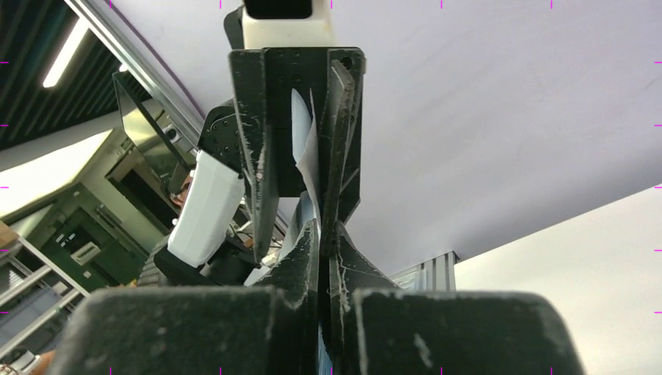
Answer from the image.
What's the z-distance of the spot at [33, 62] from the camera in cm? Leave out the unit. 267.3
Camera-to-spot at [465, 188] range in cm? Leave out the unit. 65.4
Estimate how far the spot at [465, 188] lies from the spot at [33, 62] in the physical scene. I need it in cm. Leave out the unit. 346.5
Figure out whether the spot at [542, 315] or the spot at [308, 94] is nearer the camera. spot at [542, 315]
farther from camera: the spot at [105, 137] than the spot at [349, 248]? Yes.
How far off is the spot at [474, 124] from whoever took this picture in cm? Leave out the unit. 59.3
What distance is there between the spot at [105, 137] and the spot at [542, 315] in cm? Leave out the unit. 525.7
